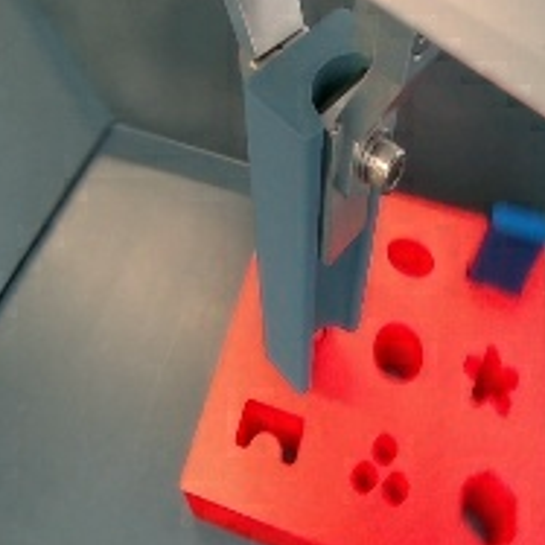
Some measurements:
Depth of the spot at pixel 97,531 from the viewer? [m] A rough figure will do.
Answer: 0.32 m.
Say how much deeper the spot at pixel 158,394 sits than the spot at pixel 520,523. [m] A rough figure will do.
Answer: 0.10 m.
Let me know the depth of the spot at pixel 540,222. [m] A rough figure will do.
Answer: 0.31 m.
Depth of the spot at pixel 260,33 from the viewer? [m] A rough figure will do.
Answer: 0.13 m.
What depth does the camera see the spot at pixel 345,409 at? [m] A rough figure will do.
Answer: 0.31 m.
how far is it the spot at pixel 158,394 to the spot at pixel 260,33
[m] A rough figure will do.
Answer: 0.28 m.
Distance of the spot at pixel 33,409 from the lens? [m] A rough figure will do.
Answer: 0.37 m.
